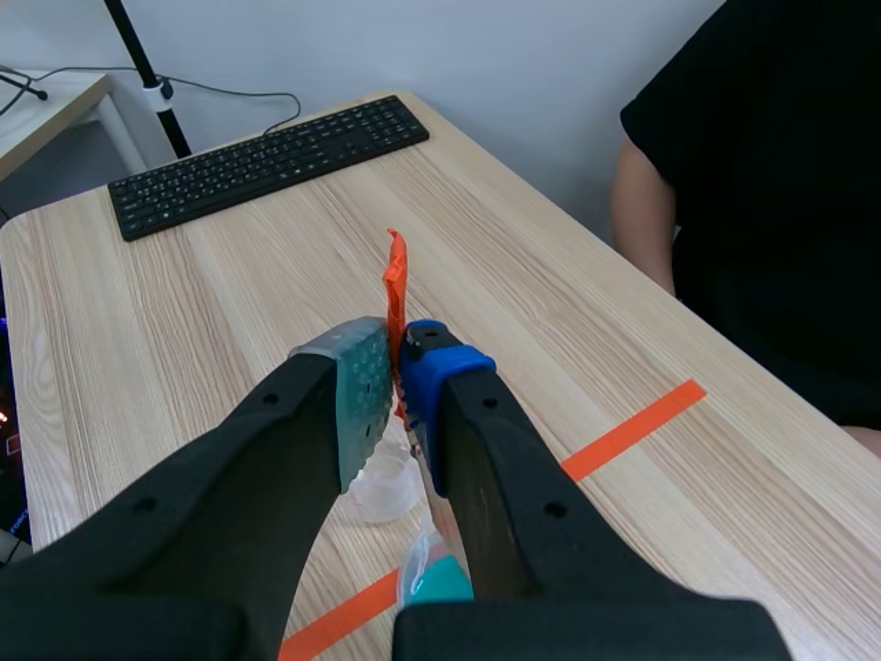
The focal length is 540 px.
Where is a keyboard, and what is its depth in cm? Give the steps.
Pixel: (170, 196)
Edges: (116, 213), (412, 114)
Span in the image = √((412 - 116)² + (213 - 114)²) = 312 px
Actual span ≈ 41.5 cm
Depth = focal length × actual span / span in the image = 540 × 41.5 / 312 = 71.8 cm
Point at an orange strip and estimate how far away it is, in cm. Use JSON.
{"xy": [337, 623], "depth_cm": 37.6}
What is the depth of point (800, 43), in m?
0.50
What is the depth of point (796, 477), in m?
0.43
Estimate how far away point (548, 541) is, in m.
0.06
